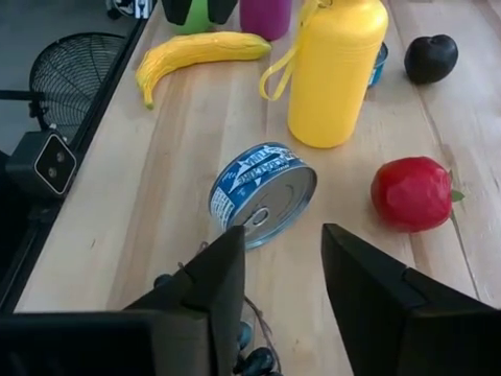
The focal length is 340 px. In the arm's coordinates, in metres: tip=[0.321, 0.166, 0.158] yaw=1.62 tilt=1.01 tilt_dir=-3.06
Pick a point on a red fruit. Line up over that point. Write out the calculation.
Red fruit: at (411, 196)
Spot straight below the gripper: (286, 354)
Gap right in the image ~ 0.101 m
Gap up in the image ~ 0.100 m
Image right, in the arm's axes = (cos(yaw), sin(yaw)) = (cos(1.62), sin(1.62)) = (-0.049, 0.999)
Image up, in the arm's axes = (-sin(yaw), cos(yaw)) = (-0.999, -0.049)
Move = gap right * image right + gap up * image up = 0.101 * (-0.049, 0.999) + 0.100 * (-0.999, -0.049) = (-0.105, 0.096) m
New position = tip + move = (0.321, 0.166) + (-0.105, 0.096) = (0.216, 0.262) m
Distance to move = sqrt((-0.105)**2 + 0.096**2) = 0.142 m
Lined up before the move (within 0.02 m)? 0.142 >= 0.02, so no
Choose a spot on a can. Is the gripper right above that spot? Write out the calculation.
Can: at (263, 188)
Spot straight below the gripper: (286, 354)
Gap right in the image ~ -0.012 m
Gap up in the image ~ 0.089 m
Image right, in the arm's axes = (cos(yaw), sin(yaw)) = (cos(1.62), sin(1.62)) = (-0.049, 0.999)
Image up, in the arm's axes = (-sin(yaw), cos(yaw)) = (-0.999, -0.049)
Move = gap right * image right + gap up * image up = -0.012 * (-0.049, 0.999) + 0.089 * (-0.999, -0.049) = (-0.088, -0.016) m
New position = tip + move = (0.321, 0.166) + (-0.088, -0.016) = (0.233, 0.150) m
Distance to move = sqrt((-0.088)**2 + (-0.016)**2) = 0.089 m
Lined up (within 0.02 m)? 0.089 >= 0.02, so no
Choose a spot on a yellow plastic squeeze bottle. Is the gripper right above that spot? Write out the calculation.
Yellow plastic squeeze bottle: at (328, 62)
Spot straight below the gripper: (286, 354)
Gap right in the image ~ 0.043 m
Gap up in the image ~ 0.195 m
Image right, in the arm's axes = (cos(yaw), sin(yaw)) = (cos(1.62), sin(1.62)) = (-0.049, 0.999)
Image up, in the arm's axes = (-sin(yaw), cos(yaw)) = (-0.999, -0.049)
Move = gap right * image right + gap up * image up = 0.043 * (-0.049, 0.999) + 0.195 * (-0.999, -0.049) = (-0.197, 0.033) m
New position = tip + move = (0.321, 0.166) + (-0.197, 0.033) = (0.124, 0.199) m
Distance to move = sqrt((-0.197)**2 + 0.033**2) = 0.200 m
Lined up (within 0.02 m)? 0.200 >= 0.02, so no
